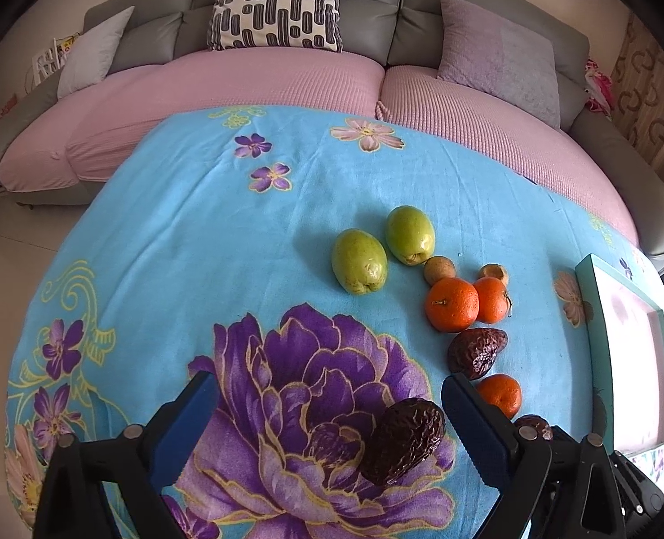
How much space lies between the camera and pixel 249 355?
156mm

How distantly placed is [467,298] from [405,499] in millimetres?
136

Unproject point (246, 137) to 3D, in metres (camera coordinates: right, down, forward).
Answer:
(-0.096, -0.153, 0.279)

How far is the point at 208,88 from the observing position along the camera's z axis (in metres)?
0.40

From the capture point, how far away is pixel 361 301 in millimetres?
189

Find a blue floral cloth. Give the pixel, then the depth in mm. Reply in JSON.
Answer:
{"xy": [188, 246], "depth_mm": 193}

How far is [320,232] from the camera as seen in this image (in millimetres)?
218

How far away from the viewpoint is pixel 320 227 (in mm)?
221

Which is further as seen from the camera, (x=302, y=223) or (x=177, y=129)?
(x=177, y=129)

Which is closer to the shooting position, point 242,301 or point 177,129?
point 242,301

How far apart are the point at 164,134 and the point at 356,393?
14.62 inches

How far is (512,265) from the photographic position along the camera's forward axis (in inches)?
9.01

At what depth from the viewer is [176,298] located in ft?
0.55

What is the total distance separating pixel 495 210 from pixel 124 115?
697 millimetres

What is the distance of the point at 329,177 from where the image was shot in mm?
254

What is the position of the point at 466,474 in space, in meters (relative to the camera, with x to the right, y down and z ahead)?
(0.090, 0.131, 0.127)

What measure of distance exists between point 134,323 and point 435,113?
0.52 m

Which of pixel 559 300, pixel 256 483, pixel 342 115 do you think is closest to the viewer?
pixel 256 483
